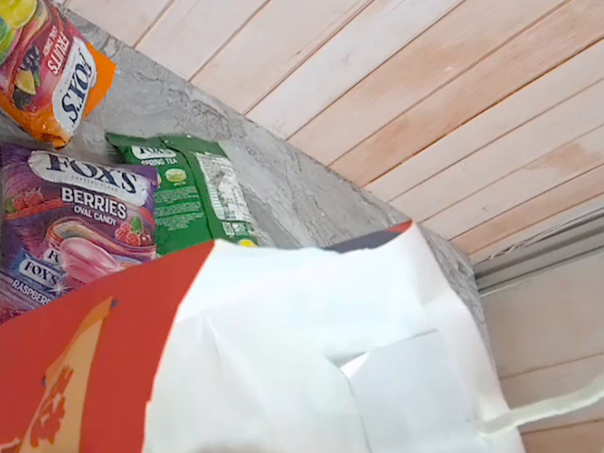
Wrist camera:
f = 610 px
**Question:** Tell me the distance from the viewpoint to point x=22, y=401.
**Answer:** roughly 119mm

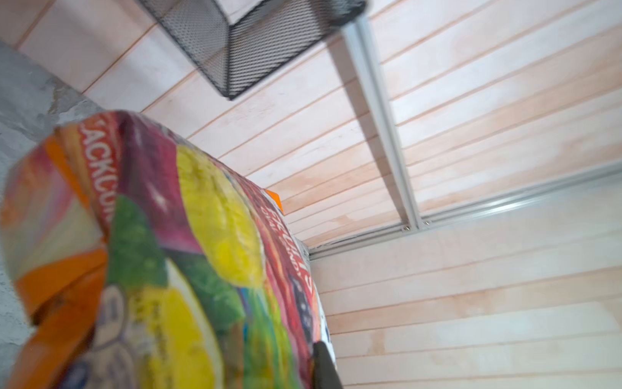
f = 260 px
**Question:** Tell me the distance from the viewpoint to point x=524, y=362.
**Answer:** roughly 639mm

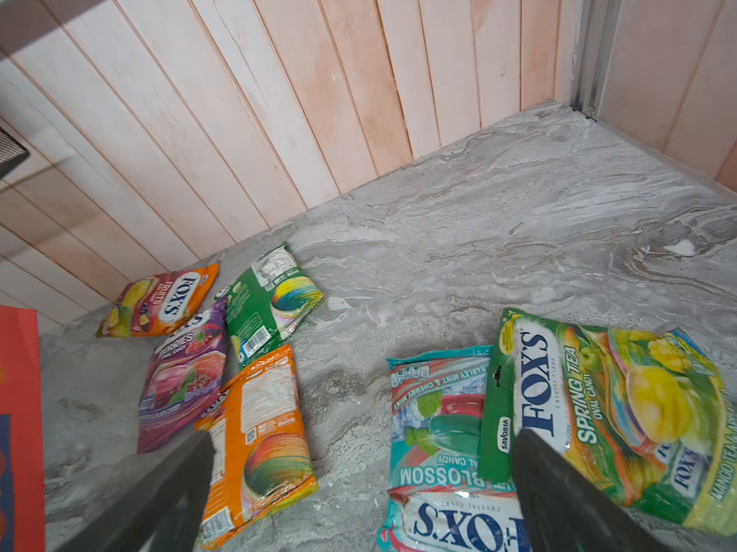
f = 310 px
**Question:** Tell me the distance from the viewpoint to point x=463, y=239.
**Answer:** roughly 396mm

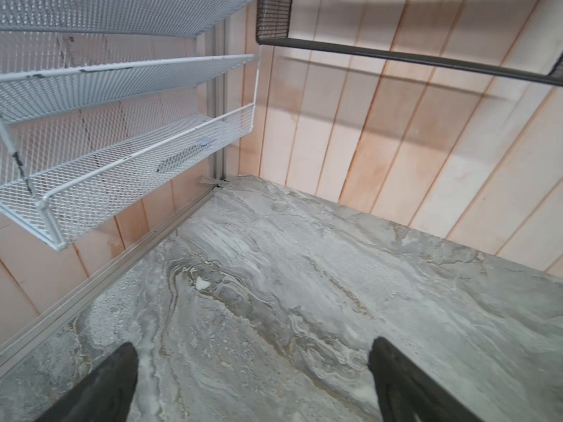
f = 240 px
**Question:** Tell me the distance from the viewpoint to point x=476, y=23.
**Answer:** roughly 350mm

